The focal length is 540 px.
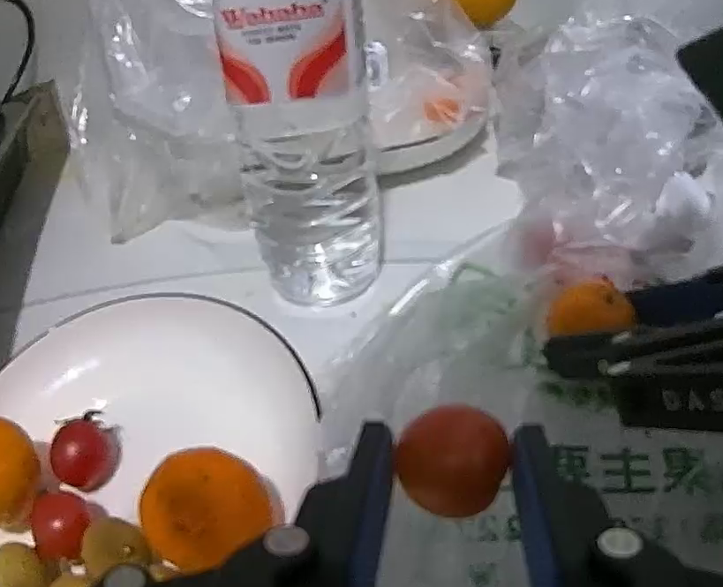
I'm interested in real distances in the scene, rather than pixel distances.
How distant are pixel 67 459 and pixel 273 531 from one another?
0.482 ft

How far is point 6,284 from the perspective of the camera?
0.327 m

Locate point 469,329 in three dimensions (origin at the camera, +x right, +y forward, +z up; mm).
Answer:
(45, 224, -15)

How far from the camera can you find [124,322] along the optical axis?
23.9 centimetres

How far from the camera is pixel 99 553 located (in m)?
0.151

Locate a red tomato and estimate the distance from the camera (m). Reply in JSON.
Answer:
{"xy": [453, 461], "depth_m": 0.113}

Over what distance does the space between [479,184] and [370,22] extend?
13.2 cm

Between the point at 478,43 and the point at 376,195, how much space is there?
0.159 meters

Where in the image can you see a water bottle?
[307,134]

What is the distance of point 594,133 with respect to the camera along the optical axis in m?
0.230

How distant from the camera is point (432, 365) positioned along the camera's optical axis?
208 mm

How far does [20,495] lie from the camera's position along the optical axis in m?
0.169

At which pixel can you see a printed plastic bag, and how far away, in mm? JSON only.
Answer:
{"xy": [688, 494], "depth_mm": 170}

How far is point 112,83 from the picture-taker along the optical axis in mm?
275

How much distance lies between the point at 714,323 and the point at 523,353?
10.1 centimetres

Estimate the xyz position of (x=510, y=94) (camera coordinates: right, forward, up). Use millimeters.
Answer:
(92, 320, 128)

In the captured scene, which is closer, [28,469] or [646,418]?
[646,418]

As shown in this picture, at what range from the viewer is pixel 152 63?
0.271 m

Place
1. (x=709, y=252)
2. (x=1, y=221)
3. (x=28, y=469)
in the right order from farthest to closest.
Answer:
1. (x=1, y=221)
2. (x=709, y=252)
3. (x=28, y=469)

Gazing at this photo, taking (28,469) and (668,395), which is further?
(28,469)

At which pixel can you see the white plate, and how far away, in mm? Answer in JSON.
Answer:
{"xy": [170, 372], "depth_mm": 232}
